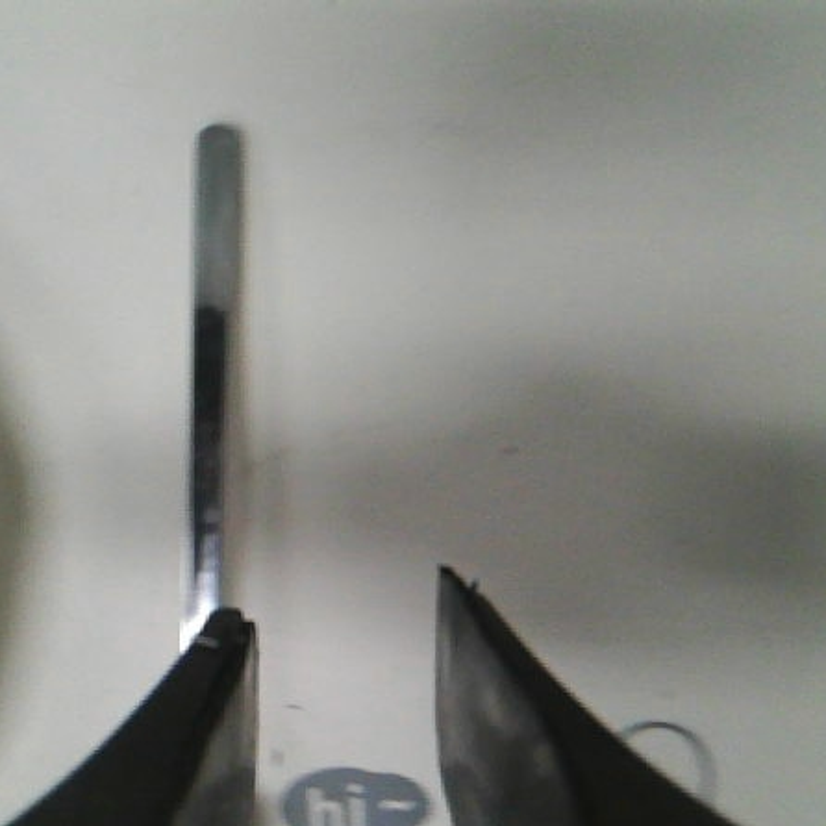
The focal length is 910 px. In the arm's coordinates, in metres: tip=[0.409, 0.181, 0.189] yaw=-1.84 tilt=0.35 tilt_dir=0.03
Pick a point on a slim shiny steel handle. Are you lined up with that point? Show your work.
Slim shiny steel handle: pixel (219, 143)
Spot straight below the gripper: (394, 569)
Error right in the image ~ -0.032 m
Error up in the image ~ 0.088 m
Image right, in the arm's axes = (cos(yaw), sin(yaw)) = (cos(-1.84), sin(-1.84)) = (-0.266, -0.964)
Image up, in the arm's axes = (-sin(yaw), cos(yaw)) = (0.964, -0.266)
Move = error right * image right + error up * image up = -0.032 * (-0.266, -0.964) + 0.088 * (0.964, -0.266) = (0.093, 0.007) m
New position = tip + move = (0.409, 0.181) + (0.093, 0.007) = (0.502, 0.188) m
Distance to move = sqrt(0.093**2 + 0.007**2) = 0.093 m
Lined up (within 0.02 m)? 0.093 >= 0.02, so no
